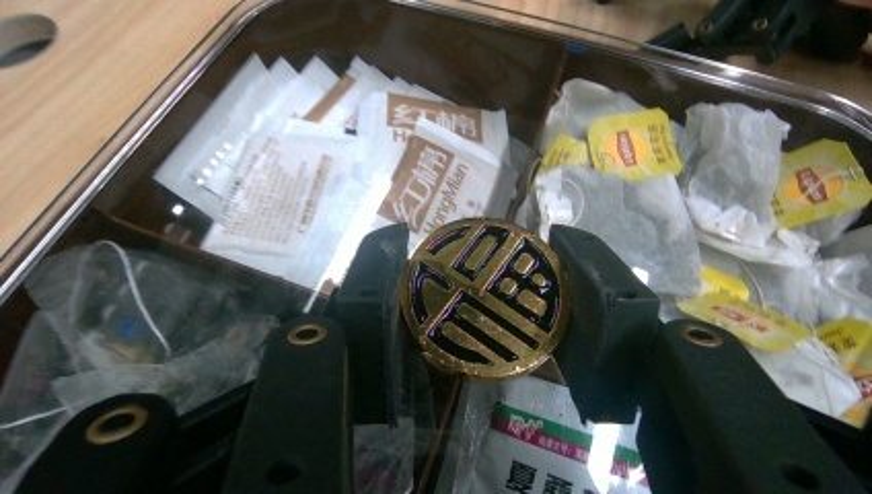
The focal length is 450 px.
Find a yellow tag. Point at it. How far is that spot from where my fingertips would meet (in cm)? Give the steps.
Where the fingertips would meet: pixel (474, 277), depth ≈ 11.4 cm
Yellow tag: pixel (634, 153), depth ≈ 16.8 cm
Forward = object depth - fingertip depth = 16.8 - 11.4 = 5.4 cm
Right of the fingertips ≈ 6.5 cm
Down from the fingertips ≈ -4.3 cm
Total distance = √(forward² + right² + down²) = √(5.4² + 6.5² + (-4.3)²) = 9.5 cm
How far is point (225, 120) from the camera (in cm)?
17.7
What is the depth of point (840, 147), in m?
0.148
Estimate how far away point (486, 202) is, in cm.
17.8
